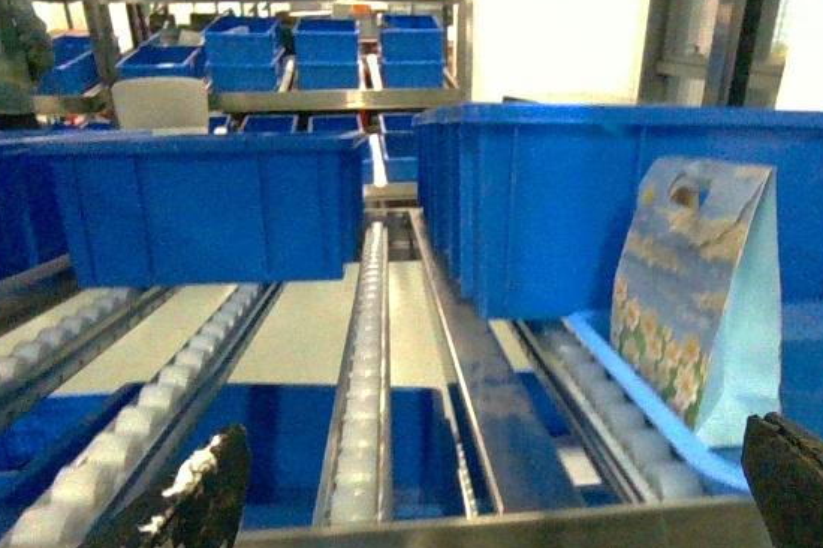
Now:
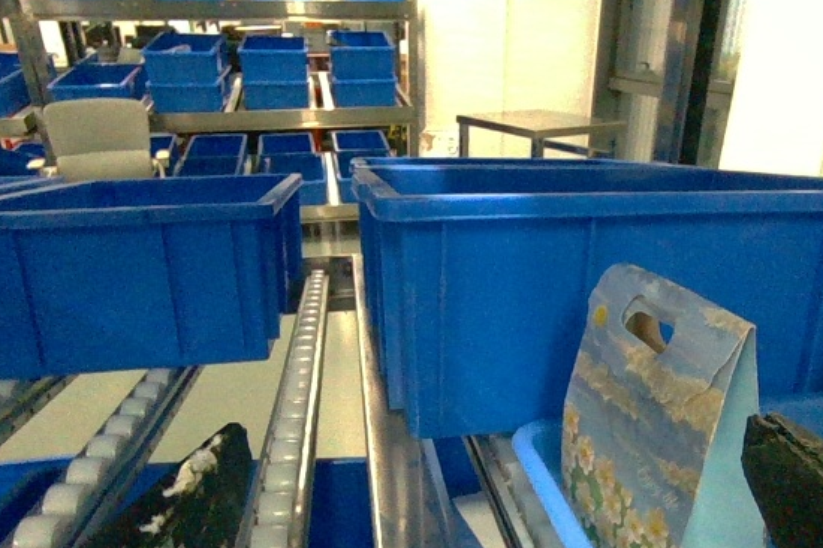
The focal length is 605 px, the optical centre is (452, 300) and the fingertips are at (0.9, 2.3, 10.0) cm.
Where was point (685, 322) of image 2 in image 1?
[719, 181]
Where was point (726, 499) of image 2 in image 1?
[749, 318]
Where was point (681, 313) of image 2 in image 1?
[716, 176]
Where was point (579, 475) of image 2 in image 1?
[626, 334]
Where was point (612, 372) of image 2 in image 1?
[657, 238]
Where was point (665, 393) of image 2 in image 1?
[701, 237]
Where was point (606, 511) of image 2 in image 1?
[649, 353]
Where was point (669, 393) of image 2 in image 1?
[704, 235]
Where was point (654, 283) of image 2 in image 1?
[695, 163]
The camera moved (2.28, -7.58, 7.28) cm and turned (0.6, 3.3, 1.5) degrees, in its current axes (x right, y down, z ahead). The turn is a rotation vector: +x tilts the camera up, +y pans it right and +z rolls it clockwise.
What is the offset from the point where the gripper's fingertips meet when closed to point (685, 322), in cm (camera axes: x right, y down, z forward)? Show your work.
Same point in image 1: (719, 181)
Lens distortion: small
Corrected for the turn = (719, 181) rotated by (-0.6, -3.3, -1.5) degrees = (675, 184)
Disparity in y = 184 - 322 = -138 px
Pixels from centre = 184 - 300 = -116 px
Depth = (focal length * move down - pixels from centre * move ahead) / disparity = (605 * (-7.58) - (-116) * 7.28) / (-138) = (-4585.9 - (-844.48)) / (-138) = -3741.42 / (-138) = 27.1 cm
Right of the camera = (x - centre x) * depth / focal length = (685 - 452) * 27.1 / 605 = 10.4 cm
Down from the camera = (y - centre y) * depth / focal length = (322 - 300) * 27.1 / 605 = 1.0 cm
Offset = (right, down, depth) - fingertips = (10.4, 1.0, 27.1) - (0.9, 2.3, 10.0) = (9.5, -1.3, 17.1) cm
Between the fingers? no
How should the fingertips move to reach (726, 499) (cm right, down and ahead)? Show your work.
Same point in image 1: (749, 318)
Lens distortion: small
Corrected for the turn = (749, 318) rotated by (-0.6, -3.3, -1.5) degrees = (707, 317)
Disparity in y = 317 - 499 = -182 px
Pixels from centre = 317 - 300 = 17 px
Depth = (focal length * move down - pixels from centre * move ahead) / disparity = (605 * (-7.58) - 17 * 7.28) / (-182) = (-4585.9 - 123.76) / (-182) = -4709.66 / (-182) = 25.9 cm
Right of the camera ≈ 11.9 cm
Down from the camera ≈ 8.6 cm
Offset = (right, down, depth) - fingertips = (11.9, 8.6, 25.9) - (0.9, 2.3, 10.0) = (11.0, 6.3, 15.9) cm
Between the fingers? no
